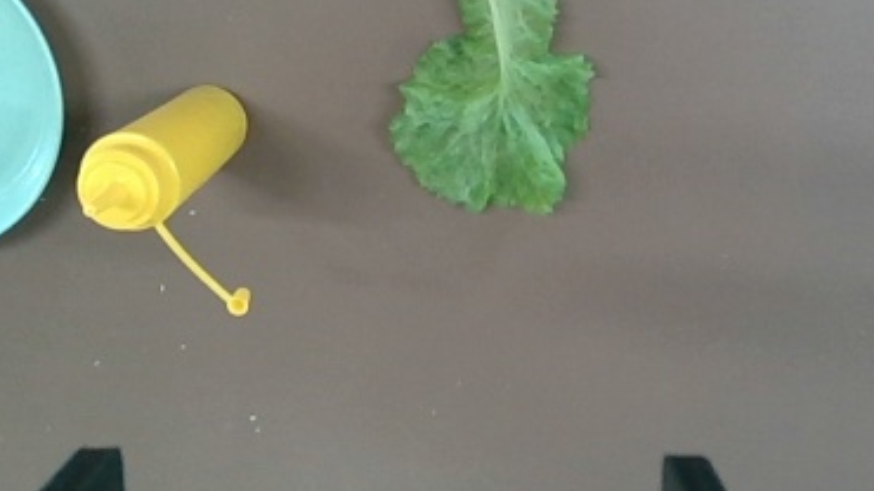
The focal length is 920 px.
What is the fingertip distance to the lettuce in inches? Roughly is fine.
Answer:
15 inches
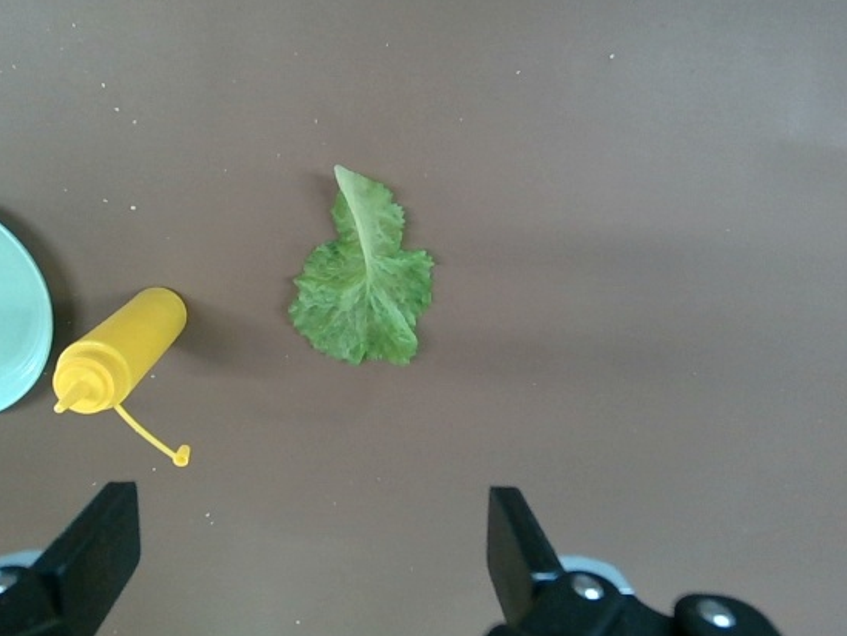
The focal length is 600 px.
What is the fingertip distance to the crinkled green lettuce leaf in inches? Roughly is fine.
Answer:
13 inches
